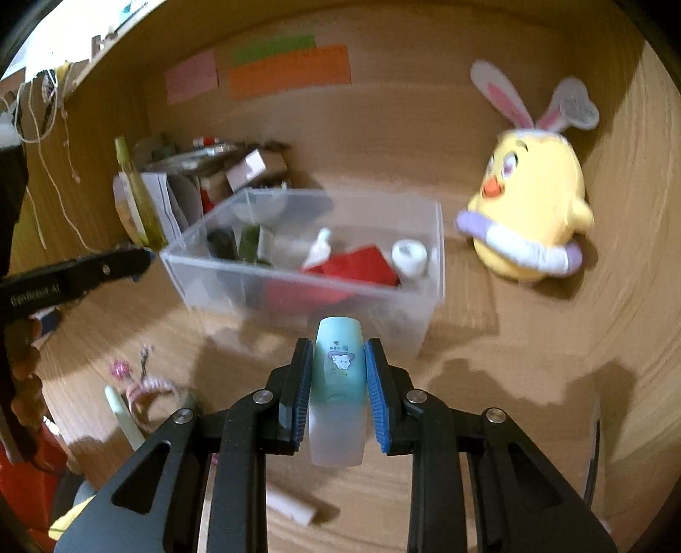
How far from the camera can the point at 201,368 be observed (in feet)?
0.69

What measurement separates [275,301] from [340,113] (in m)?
0.29

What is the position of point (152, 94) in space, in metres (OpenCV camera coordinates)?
(-0.405, -0.416, 0.356)

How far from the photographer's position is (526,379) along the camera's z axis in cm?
17.2

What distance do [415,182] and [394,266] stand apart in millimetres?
161

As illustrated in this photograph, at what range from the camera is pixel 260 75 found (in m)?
0.31

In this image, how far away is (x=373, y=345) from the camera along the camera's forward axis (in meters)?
0.11

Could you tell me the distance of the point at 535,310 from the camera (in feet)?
0.75

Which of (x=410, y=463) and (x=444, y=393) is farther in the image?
(x=444, y=393)

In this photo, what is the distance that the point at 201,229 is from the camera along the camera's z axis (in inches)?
10.48

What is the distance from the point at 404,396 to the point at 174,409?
0.661 feet

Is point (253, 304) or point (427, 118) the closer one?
point (253, 304)

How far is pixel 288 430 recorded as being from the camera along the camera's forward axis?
0.07m

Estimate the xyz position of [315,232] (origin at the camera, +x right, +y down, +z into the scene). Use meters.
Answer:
(-0.027, -0.066, 0.342)

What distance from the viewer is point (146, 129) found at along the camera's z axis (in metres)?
0.41

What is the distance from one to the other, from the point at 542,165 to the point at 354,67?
27.4 centimetres

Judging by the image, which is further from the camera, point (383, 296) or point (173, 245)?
point (173, 245)

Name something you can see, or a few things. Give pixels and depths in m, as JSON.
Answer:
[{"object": "mint tube", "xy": [339, 370], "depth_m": 0.104}]
